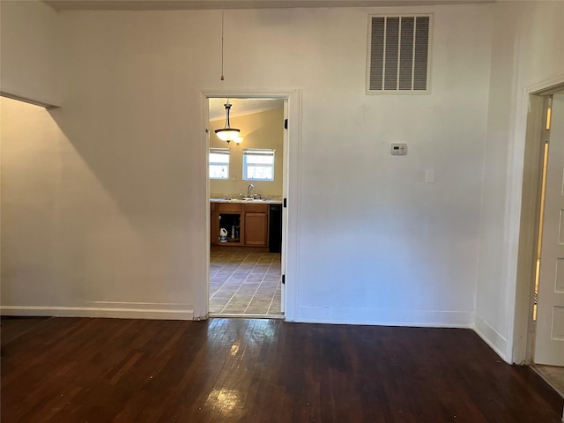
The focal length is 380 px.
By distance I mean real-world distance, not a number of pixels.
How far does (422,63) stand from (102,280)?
140 inches

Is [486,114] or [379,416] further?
[486,114]

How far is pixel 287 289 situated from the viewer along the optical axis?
3582 mm

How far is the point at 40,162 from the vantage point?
3596mm

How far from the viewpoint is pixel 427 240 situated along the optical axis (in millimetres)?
3463

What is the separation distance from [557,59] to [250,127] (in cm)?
575

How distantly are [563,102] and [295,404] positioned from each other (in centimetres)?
268

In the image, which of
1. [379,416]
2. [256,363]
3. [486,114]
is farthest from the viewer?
[486,114]

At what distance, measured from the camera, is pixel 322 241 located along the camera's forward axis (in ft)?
11.6

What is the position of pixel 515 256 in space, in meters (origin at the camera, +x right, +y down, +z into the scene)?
(1.72, 0.33, 2.83)

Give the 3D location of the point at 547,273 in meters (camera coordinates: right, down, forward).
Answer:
(1.91, 0.45, 2.75)

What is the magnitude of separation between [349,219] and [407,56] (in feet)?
4.97

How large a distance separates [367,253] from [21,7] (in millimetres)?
3528

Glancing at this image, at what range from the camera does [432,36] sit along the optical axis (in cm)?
331

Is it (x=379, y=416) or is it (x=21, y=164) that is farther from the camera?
(x=21, y=164)

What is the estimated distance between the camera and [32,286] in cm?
368

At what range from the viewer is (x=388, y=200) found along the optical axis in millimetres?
3459

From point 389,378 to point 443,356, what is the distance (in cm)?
61

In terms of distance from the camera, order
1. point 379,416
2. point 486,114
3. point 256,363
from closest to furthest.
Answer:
point 379,416 → point 256,363 → point 486,114

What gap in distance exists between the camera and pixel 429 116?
11.1ft

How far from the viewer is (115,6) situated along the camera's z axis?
3365 mm

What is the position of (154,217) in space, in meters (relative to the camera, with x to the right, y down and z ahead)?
(-1.20, 0.05, 3.60)
